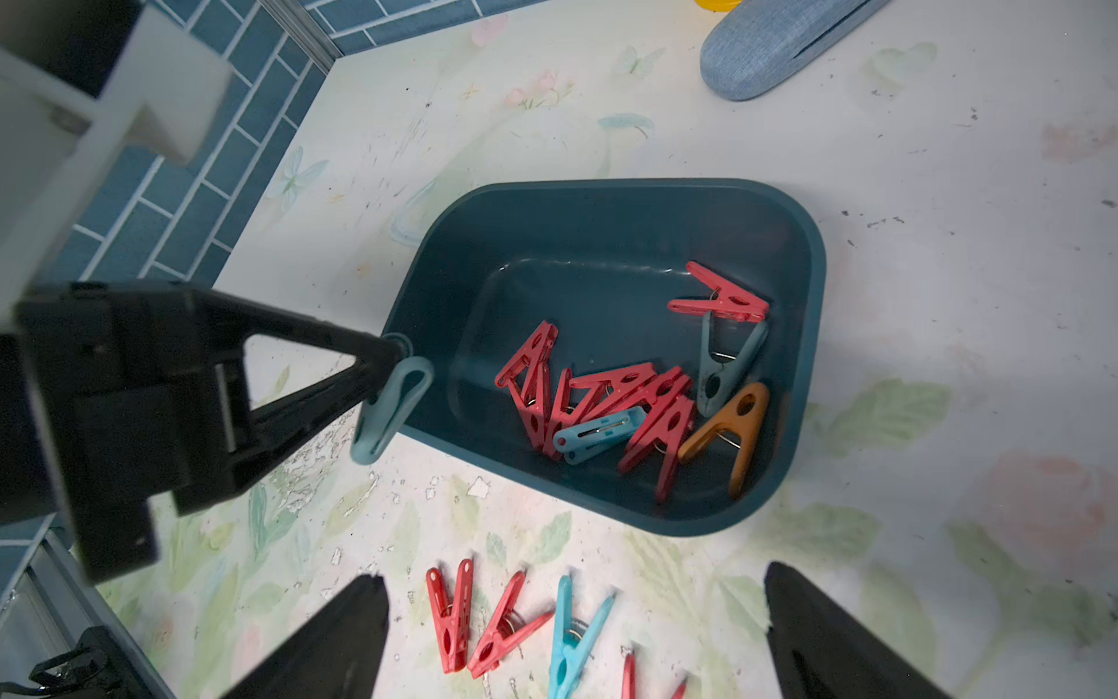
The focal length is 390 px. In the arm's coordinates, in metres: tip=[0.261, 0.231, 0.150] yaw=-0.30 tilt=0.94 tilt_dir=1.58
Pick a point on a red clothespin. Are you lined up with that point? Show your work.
Red clothespin: pixel (498, 642)
Where the gripper would land if lowered straight down: (666, 566)
Offset right in the image ≈ -0.096 m
Offset up in the image ≈ -0.038 m
Image right, in the arm's axes = (cos(yaw), sin(yaw)) = (cos(-0.30), sin(-0.30)) = (0.955, -0.296)
Image up, in the arm's axes = (-sin(yaw), cos(yaw)) = (0.296, 0.955)
Move = offset right · image right + offset up · image up = -0.096 · (0.955, -0.296) + (-0.038) · (0.296, 0.955) = (-0.103, -0.008) m
Goal = tip + move = (0.261, 0.231) + (-0.103, -0.008) = (0.158, 0.223) m
Length of the move = √((-0.103)² + (-0.008)²) = 0.103 m
Lined up (within 0.02 m)? 0.103 ≥ 0.02, so no
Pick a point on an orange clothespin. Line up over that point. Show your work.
Orange clothespin: pixel (739, 418)
Where the gripper would land if lowered straight down: (666, 566)
Offset right in the image ≈ 0.047 m
Offset up in the image ≈ 0.067 m
Image right, in the arm's axes = (cos(yaw), sin(yaw)) = (cos(-0.30), sin(-0.30)) = (0.955, -0.296)
Image up, in the arm's axes = (-sin(yaw), cos(yaw)) = (0.296, 0.955)
Move = offset right · image right + offset up · image up = 0.047 · (0.955, -0.296) + 0.067 · (0.296, 0.955) = (0.065, 0.050) m
Goal = tip + move = (0.261, 0.231) + (0.065, 0.050) = (0.326, 0.281) m
Length of the move = √(0.065² + 0.050²) = 0.082 m
Lined up already (within 0.02 m)? 0.082 ≥ 0.02, so no
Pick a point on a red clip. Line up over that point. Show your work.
Red clip: pixel (735, 304)
Where the gripper would land if lowered straight down: (666, 566)
Offset right in the image ≈ 0.055 m
Offset up in the image ≈ 0.135 m
Image right, in the arm's axes = (cos(yaw), sin(yaw)) = (cos(-0.30), sin(-0.30)) = (0.955, -0.296)
Image up, in the arm's axes = (-sin(yaw), cos(yaw)) = (0.296, 0.955)
Move = offset right · image right + offset up · image up = 0.055 · (0.955, -0.296) + 0.135 · (0.296, 0.955) = (0.092, 0.113) m
Goal = tip + move = (0.261, 0.231) + (0.092, 0.113) = (0.353, 0.344) m
Length of the move = √(0.092² + 0.113²) = 0.146 m
Lined up already (within 0.02 m)? 0.146 ≥ 0.02, so no
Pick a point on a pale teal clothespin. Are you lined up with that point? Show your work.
Pale teal clothespin: pixel (572, 646)
Where the gripper would land if lowered straight down: (666, 566)
Offset right in the image ≈ -0.052 m
Offset up in the image ≈ -0.037 m
Image right, in the arm's axes = (cos(yaw), sin(yaw)) = (cos(-0.30), sin(-0.30)) = (0.955, -0.296)
Image up, in the arm's axes = (-sin(yaw), cos(yaw)) = (0.296, 0.955)
Move = offset right · image right + offset up · image up = -0.052 · (0.955, -0.296) + (-0.037) · (0.296, 0.955) = (-0.061, -0.020) m
Goal = tip + move = (0.261, 0.231) + (-0.061, -0.020) = (0.200, 0.211) m
Length of the move = √((-0.061)² + (-0.020)²) = 0.064 m
Lined up (within 0.02 m)? 0.064 ≥ 0.02, so no
